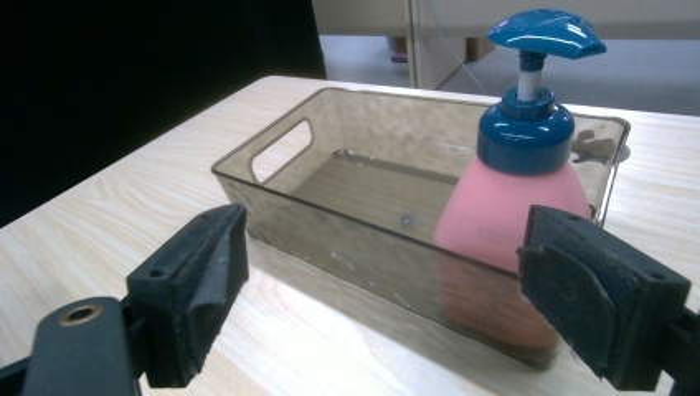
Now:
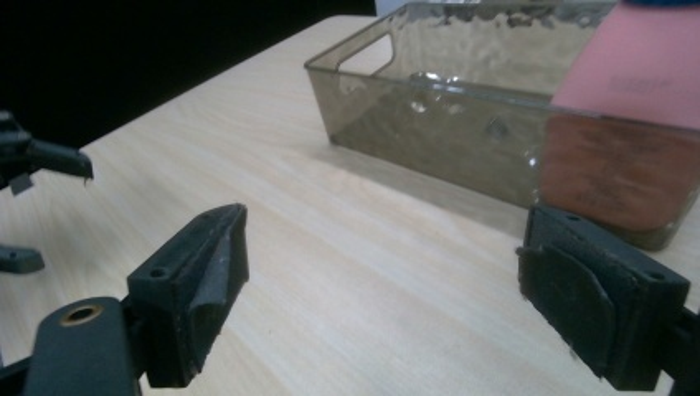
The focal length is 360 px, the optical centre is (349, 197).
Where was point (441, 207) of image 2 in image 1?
[351, 316]
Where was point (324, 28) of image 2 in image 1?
[258, 91]
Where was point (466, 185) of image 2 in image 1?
[375, 292]
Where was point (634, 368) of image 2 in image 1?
on the gripper
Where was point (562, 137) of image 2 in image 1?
[445, 271]
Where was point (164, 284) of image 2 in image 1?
on the gripper
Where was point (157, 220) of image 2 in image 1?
hidden
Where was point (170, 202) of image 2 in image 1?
hidden
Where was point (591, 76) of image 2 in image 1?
[462, 222]
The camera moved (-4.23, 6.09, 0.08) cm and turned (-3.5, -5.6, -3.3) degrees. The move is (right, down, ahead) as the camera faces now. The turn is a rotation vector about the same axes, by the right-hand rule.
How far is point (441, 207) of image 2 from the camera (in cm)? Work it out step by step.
Match in image 1: (351, 316)
Lens distortion: small
Corrected for the turn = (351, 316) rotated by (3.5, 5.6, 3.3) degrees = (380, 293)
Disparity in y = 293 − 207 = 86 px
Pixels from centre = 293 − 197 = 96 px
Depth = (focal length × move down − pixels from centre × move ahead) / disparity = (360 × 6.09 − 96 × 0.08) / 86 = (2192.4 − 7.68) / 86 = 2184.72 / 86 = 25.4 cm
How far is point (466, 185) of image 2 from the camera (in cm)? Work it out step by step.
Match in image 1: (375, 292)
Lens distortion: small
Corrected for the turn = (375, 292) rotated by (3.5, 5.6, 3.3) degrees = (405, 272)
Disparity in y = 272 − 185 = 87 px
Pixels from centre = 272 − 197 = 75 px
Depth = (focal length × move down − pixels from centre × move ahead) / disparity = (360 × 6.09 − 75 × 0.08) / 87 = (2192.4 − 6) / 87 = 2186.4 / 87 = 25.1 cm
